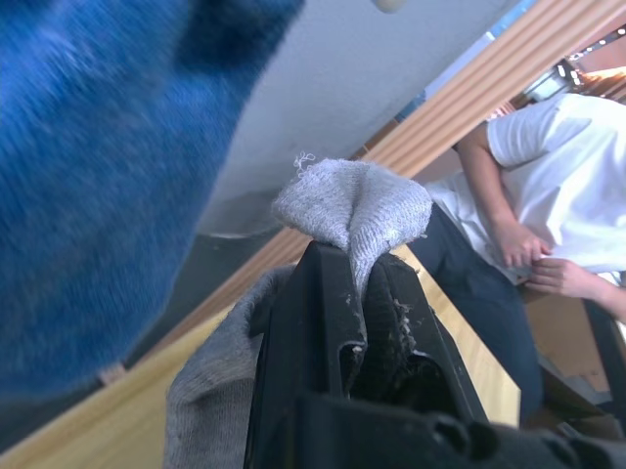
[request] Checking: how far is pixel [559, 105] from my camera right now (centimeters)? Leave out the unit.
[reply] 83.3
[request] which one is more distant pixel [381, 210] or pixel [401, 388]
[reply] pixel [381, 210]
[request] Compute the norm of the vector from pixel [401, 388] to pixel [215, 349]. [centimeters] Leave out the unit.
[reply] 4.4
[request] Of pixel [468, 199] and pixel [215, 349], which sits deeper in the scene?
[reply] pixel [468, 199]
[request] Is pixel [238, 374] more distant from the camera than 10 cm? True or false?
[reply] False.
[request] distance from camera to pixel [364, 381] (centimeters)? Leave out the unit.
[reply] 6.8
